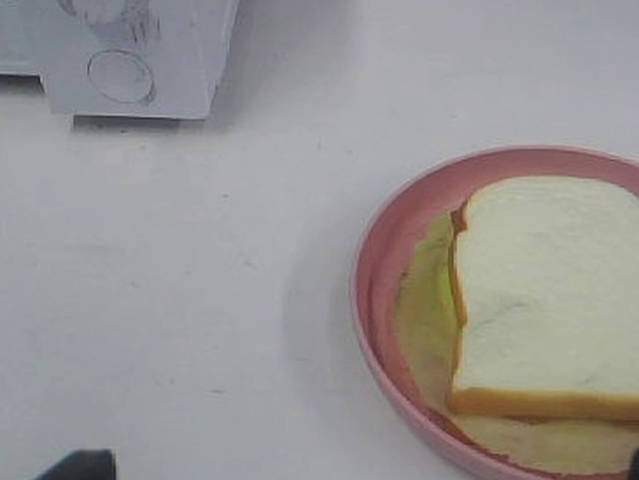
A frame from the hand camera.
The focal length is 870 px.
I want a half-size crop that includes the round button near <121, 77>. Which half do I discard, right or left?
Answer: right
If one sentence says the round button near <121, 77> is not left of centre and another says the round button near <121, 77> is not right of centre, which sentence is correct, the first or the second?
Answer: the second
